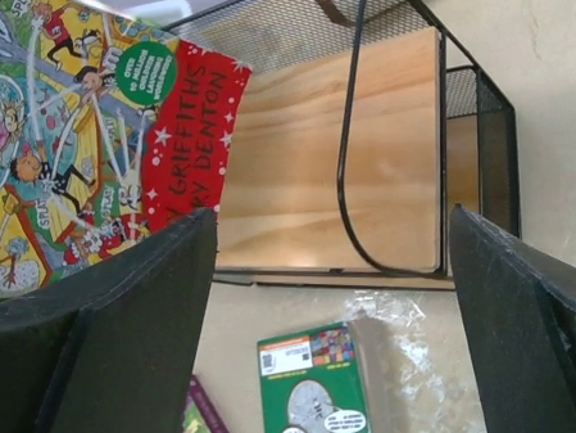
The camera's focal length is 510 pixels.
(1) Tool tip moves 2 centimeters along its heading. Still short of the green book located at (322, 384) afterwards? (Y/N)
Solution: Y
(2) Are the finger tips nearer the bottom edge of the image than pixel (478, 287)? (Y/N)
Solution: N
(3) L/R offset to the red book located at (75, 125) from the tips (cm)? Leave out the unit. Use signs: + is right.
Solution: -11.3
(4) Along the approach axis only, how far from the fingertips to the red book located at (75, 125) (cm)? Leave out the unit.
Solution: 7.1
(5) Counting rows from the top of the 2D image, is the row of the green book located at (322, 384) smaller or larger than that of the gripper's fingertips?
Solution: larger
